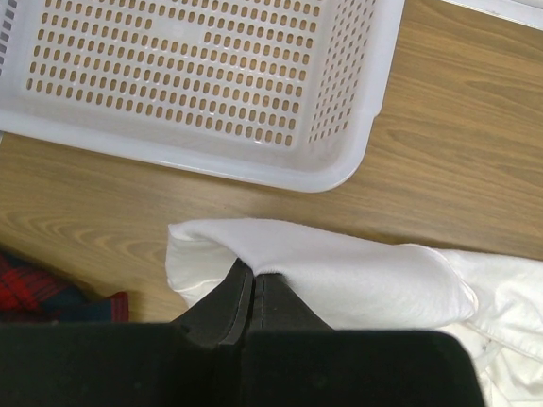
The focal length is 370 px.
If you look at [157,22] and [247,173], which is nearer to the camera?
[247,173]

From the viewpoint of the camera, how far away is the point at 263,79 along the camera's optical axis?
0.35 meters

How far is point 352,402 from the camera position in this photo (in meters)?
0.03

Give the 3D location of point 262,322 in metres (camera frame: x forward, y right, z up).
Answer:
(0.078, -0.002, -0.025)

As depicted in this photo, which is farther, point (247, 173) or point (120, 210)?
point (120, 210)

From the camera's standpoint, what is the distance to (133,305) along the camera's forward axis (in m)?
0.35

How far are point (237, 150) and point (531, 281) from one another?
0.981 ft

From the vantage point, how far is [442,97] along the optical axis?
0.36 metres

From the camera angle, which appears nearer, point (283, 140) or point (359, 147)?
point (359, 147)

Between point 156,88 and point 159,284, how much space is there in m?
0.18

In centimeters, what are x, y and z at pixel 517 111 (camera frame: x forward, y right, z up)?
(36.0, 24.2, 9.0)

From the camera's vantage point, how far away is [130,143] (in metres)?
0.25

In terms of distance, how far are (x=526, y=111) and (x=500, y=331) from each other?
8.42 inches

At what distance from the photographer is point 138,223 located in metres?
0.35

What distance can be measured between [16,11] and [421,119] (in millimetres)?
385

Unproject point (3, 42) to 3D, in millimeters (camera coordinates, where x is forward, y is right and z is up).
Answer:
(329, -237, 143)

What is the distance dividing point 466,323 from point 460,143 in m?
0.17

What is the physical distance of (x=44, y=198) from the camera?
1.144 ft

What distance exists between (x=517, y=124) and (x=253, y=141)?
0.853 ft

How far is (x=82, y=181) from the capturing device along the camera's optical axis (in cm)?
35.0

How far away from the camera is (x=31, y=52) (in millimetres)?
344
